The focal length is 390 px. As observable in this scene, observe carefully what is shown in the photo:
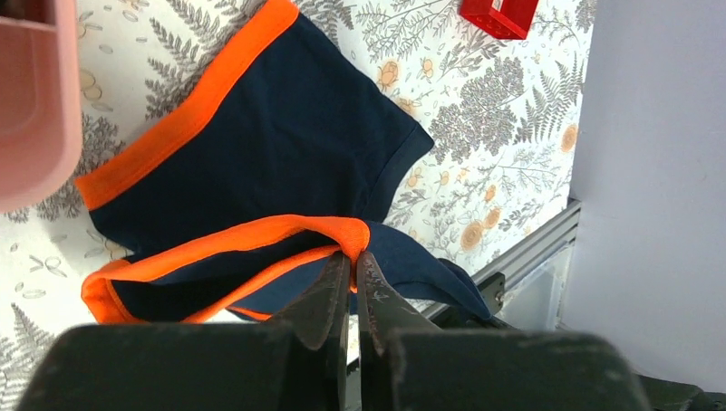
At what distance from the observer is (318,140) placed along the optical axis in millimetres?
284

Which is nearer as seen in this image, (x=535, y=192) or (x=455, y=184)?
(x=455, y=184)

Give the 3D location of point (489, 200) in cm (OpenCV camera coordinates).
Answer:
(15.5, -0.6, 47.7)

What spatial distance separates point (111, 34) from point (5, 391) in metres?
0.218

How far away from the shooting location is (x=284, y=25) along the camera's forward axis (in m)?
0.247

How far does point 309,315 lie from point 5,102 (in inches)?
8.10

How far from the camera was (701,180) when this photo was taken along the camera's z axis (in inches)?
19.38

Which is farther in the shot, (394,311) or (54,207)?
(54,207)

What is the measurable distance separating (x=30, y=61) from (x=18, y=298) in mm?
131

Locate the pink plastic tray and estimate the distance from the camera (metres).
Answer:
(18, 108), 0.189 metres

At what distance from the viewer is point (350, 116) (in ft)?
0.965

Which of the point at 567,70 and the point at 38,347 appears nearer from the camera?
the point at 38,347

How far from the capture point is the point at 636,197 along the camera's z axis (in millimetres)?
564

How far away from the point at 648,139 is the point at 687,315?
0.906ft

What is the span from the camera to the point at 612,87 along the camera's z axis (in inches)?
20.62

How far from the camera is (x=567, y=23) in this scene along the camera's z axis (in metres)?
0.457

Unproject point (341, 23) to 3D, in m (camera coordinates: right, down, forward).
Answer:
(-0.016, -0.132, 0.281)

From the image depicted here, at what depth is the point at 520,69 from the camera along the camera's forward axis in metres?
0.429
